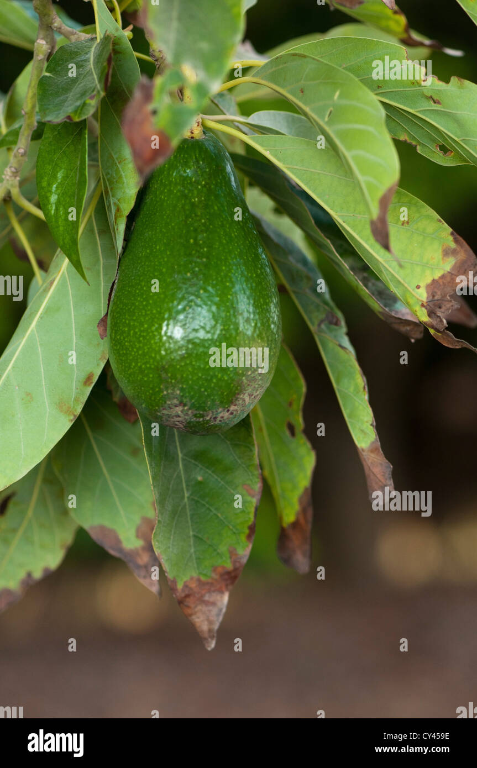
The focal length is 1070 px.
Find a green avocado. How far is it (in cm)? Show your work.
Position in the image: (195, 298)
Edges: (195, 139), (195, 434)
Apparent span = 434 - 139 = 295 px
Actual span ≈ 11.6 cm
Distance = focal length · actual span / apparent span = 1070 · 11.6 / 295 = 42.1 cm
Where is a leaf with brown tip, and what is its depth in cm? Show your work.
Position in the image: (203, 515)
Edges: (201, 437), (208, 649)
Apparent span = √((208 - 201)² + (649 - 437)²) = 212 px
Actual span ≈ 9.4 cm
Distance = focal length · actual span / apparent span = 1070 · 9.4 / 212 = 47.4 cm
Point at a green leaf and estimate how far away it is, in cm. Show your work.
Position in the image: (329, 348)
Edges: (265, 221), (389, 486)
Apparent span = √((389 - 265)² + (486 - 221)²) = 293 px
Actual span ≈ 13.5 cm
Distance = focal length · actual span / apparent span = 1070 · 13.5 / 293 = 49.3 cm
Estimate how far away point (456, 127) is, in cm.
43.4
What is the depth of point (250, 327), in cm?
42.2
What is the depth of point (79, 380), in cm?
44.5
